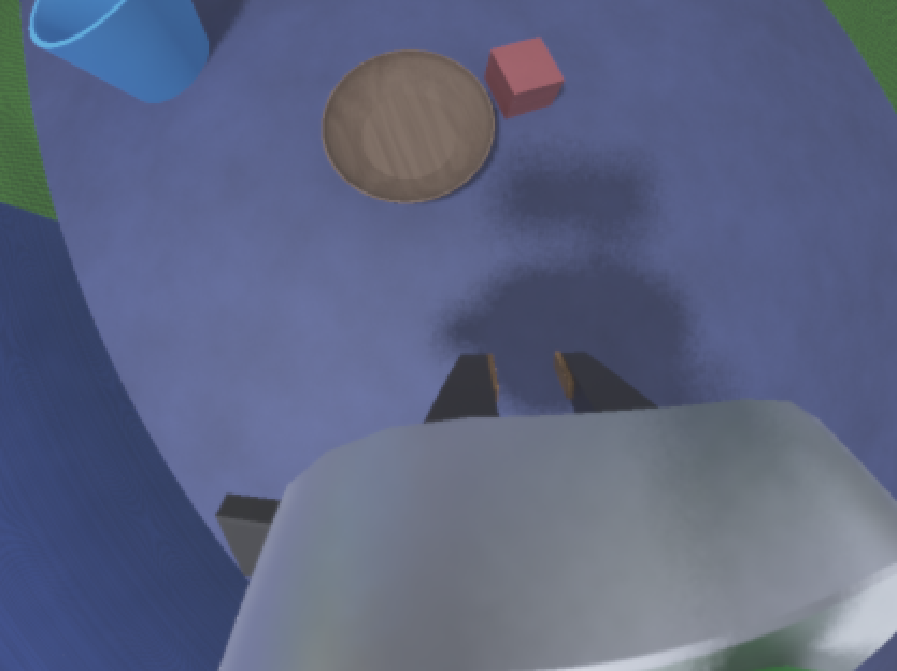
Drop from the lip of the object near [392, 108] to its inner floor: 18 millimetres
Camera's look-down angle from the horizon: 87°
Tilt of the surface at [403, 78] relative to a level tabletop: 38°
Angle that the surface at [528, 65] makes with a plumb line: 90°
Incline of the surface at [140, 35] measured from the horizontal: 82°
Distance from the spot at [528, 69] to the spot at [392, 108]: 75 millimetres
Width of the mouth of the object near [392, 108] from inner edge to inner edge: 85 millimetres
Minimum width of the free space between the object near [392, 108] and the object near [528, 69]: 11 millimetres
